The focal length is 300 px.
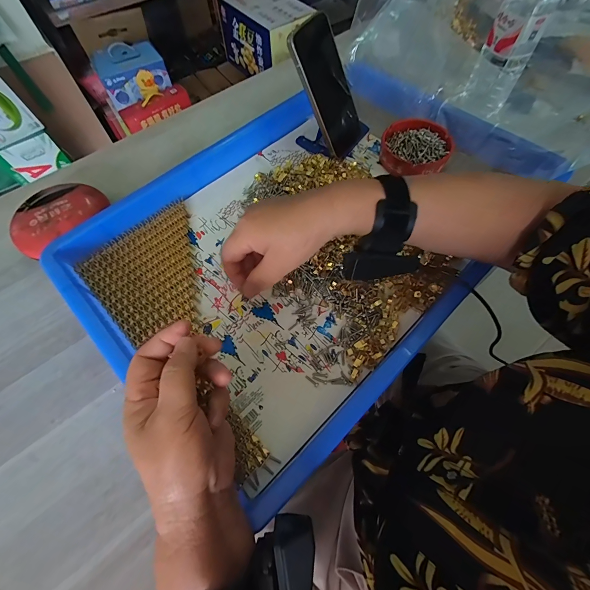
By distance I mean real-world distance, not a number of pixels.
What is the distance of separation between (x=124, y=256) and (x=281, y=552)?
349 mm

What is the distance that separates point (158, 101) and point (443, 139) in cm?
137.5

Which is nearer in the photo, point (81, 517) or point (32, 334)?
point (81, 517)

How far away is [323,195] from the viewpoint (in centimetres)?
26.7

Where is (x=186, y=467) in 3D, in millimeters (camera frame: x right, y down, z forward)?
(-67, 106, 186)

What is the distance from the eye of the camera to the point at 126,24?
4.202 ft

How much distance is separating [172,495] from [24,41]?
1.753 m

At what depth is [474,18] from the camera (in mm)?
619

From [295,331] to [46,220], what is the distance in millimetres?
369

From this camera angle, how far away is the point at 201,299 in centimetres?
35.6

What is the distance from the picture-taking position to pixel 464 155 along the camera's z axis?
0.443 m

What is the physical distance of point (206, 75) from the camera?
1.635 metres

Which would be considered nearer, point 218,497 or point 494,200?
point 218,497

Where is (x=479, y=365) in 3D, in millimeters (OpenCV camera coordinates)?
(311, 118, 508)

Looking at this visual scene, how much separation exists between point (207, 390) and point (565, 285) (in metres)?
0.282

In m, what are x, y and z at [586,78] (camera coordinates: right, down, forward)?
(0.543, -0.403, 0.563)

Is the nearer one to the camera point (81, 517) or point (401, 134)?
point (81, 517)

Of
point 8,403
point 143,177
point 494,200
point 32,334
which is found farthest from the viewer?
point 143,177

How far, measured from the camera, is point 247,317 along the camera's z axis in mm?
345

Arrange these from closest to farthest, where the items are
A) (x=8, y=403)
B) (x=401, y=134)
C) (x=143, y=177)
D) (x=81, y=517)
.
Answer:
(x=81, y=517), (x=8, y=403), (x=401, y=134), (x=143, y=177)

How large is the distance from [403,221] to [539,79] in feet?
1.955

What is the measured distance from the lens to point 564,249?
0.226 m

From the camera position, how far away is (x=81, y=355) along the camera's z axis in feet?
1.221
